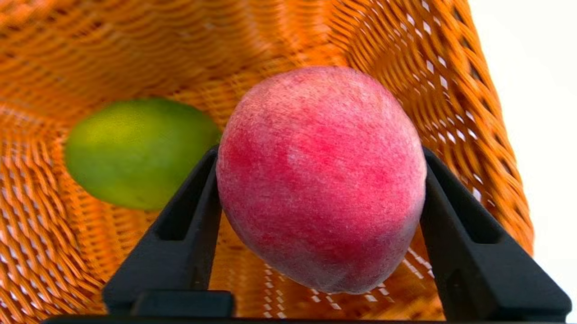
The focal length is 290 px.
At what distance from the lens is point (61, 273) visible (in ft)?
0.655

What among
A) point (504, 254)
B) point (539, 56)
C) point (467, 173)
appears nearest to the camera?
point (504, 254)

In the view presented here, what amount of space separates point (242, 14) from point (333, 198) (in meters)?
0.126

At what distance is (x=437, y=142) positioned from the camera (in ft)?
0.484

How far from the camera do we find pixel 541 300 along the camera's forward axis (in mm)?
65

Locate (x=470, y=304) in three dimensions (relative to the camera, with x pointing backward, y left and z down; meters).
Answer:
(-0.076, -0.047, 0.036)

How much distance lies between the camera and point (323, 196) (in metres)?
0.082

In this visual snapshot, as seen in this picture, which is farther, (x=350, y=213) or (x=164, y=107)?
(x=164, y=107)

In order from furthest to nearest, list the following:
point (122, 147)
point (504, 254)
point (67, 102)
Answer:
point (67, 102), point (122, 147), point (504, 254)

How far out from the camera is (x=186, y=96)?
0.682 ft

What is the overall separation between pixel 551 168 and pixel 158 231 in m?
0.266

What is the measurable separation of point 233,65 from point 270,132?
12.9 centimetres

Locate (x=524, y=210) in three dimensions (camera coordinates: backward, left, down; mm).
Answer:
(-121, -97, 19)

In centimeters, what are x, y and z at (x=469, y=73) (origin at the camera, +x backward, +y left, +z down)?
(-12.1, -7.4, -3.8)

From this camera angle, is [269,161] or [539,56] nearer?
[269,161]

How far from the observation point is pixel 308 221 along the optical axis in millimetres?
83

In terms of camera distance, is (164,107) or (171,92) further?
(171,92)

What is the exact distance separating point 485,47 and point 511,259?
20.6 centimetres

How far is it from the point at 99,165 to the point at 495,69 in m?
0.279

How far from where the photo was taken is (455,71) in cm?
12.4

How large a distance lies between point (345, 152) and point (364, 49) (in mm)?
123

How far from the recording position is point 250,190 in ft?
0.291

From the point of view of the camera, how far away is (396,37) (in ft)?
0.500
